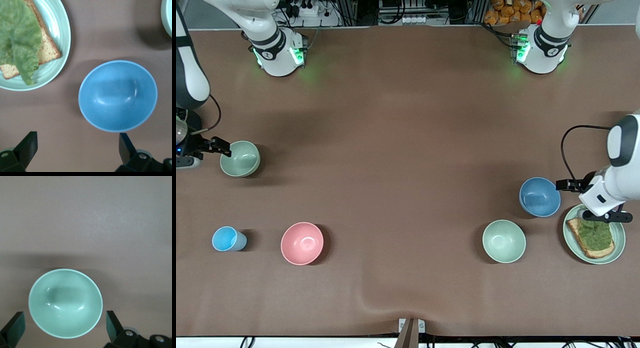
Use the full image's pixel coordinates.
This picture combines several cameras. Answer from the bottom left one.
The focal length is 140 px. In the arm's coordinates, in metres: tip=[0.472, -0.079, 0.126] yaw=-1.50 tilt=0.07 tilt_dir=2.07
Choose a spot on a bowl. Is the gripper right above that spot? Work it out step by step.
Bowl: at (65, 301)
Where the gripper would land: (73, 282)
Offset right in the picture ≈ -0.018 m
Offset up in the picture ≈ -0.043 m
Picture right, in the arm's axes = (cos(yaw), sin(yaw)) = (cos(-1.50), sin(-1.50)) = (0.071, -0.997)
Picture up, in the arm's axes = (-sin(yaw), cos(yaw)) = (0.997, 0.071)
Move = offset right × picture right + offset up × picture up = -0.018 × (0.071, -0.997) + (-0.043) × (0.997, 0.071) = (-0.044, 0.015) m
New position = tip + move = (0.472, -0.079) + (-0.044, 0.015) = (0.428, -0.064) m
Length of the move = √((-0.044)² + 0.015²) = 0.046 m
Lined up (within 0.02 m)? 0.046 ≥ 0.02, so no
